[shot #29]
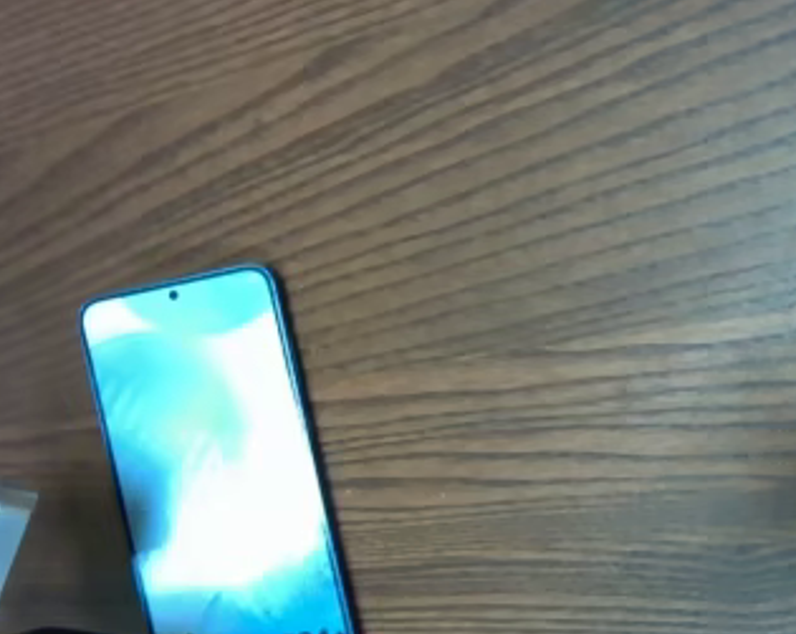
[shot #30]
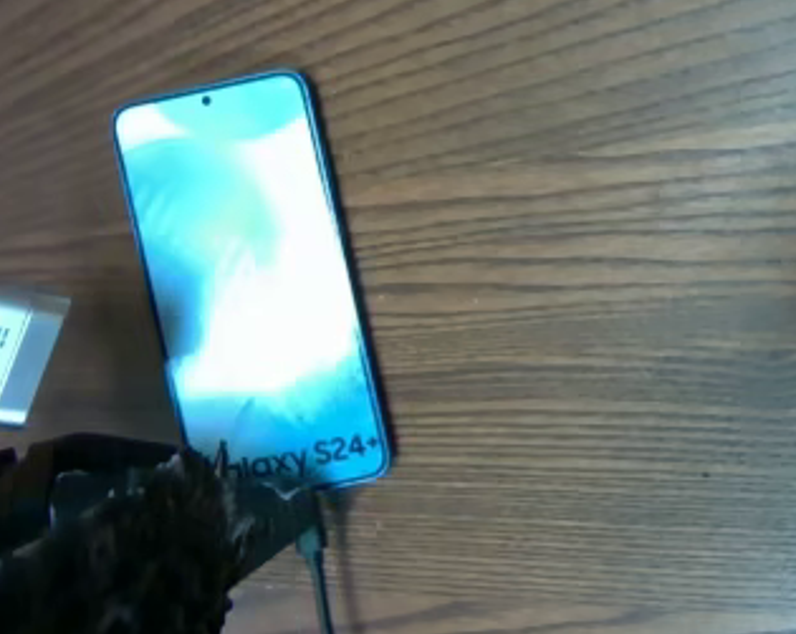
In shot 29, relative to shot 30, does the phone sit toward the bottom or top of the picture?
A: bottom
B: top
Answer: A
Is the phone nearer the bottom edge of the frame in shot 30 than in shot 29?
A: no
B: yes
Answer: A
